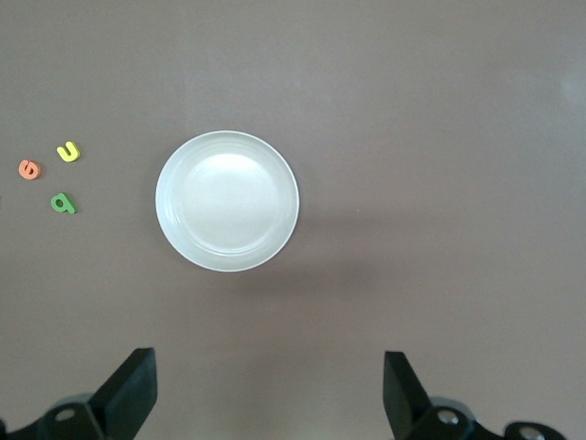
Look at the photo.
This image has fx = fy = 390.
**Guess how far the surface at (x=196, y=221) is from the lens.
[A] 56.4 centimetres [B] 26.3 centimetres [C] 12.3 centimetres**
[A] 56.4 centimetres

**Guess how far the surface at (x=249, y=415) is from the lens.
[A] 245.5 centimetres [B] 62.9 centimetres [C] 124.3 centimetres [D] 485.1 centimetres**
[B] 62.9 centimetres

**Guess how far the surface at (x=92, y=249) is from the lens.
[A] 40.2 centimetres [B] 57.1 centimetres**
[B] 57.1 centimetres

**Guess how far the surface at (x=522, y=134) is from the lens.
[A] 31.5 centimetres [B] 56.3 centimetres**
[B] 56.3 centimetres

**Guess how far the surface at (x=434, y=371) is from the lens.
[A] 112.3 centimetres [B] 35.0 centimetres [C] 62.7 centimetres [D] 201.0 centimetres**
[C] 62.7 centimetres

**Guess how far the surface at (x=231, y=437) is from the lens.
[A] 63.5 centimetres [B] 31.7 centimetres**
[A] 63.5 centimetres

